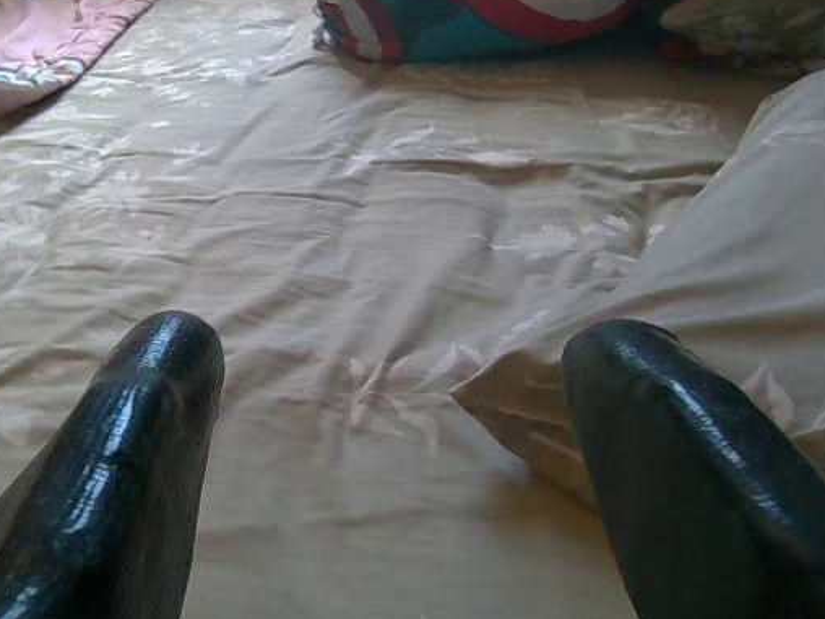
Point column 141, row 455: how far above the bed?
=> It's 30.0 cm up.
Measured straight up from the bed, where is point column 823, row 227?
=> Its height is 10.3 cm.
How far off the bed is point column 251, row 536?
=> Its height is 0.0 cm.
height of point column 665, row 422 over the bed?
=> It's 29.6 cm up.
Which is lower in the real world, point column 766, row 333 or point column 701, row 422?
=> Point column 766, row 333 is lower.
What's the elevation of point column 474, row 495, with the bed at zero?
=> It's 0.0 cm up.
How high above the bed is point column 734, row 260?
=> Its height is 10.2 cm.
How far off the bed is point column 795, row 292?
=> It's 10.8 cm up.
